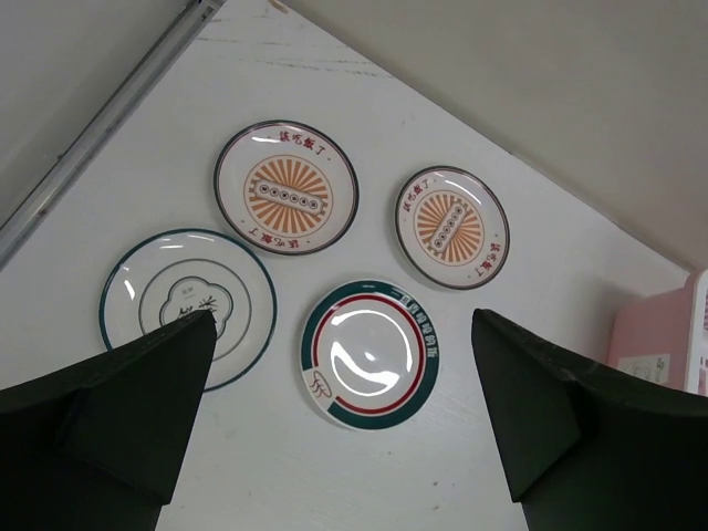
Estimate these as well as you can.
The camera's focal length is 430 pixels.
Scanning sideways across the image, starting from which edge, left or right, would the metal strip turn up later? right
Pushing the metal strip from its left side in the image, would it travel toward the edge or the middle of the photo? the middle
